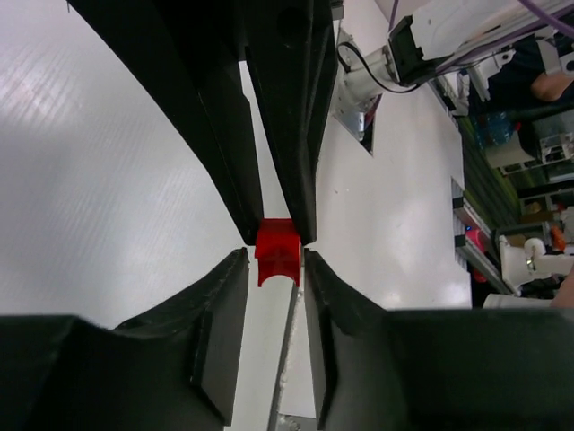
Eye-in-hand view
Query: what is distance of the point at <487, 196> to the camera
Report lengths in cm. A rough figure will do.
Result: 488
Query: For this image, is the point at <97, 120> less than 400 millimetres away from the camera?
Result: yes
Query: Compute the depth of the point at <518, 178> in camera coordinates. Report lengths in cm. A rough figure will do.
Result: 549
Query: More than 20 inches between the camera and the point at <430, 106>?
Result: yes
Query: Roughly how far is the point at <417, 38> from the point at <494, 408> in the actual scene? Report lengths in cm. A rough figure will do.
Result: 54
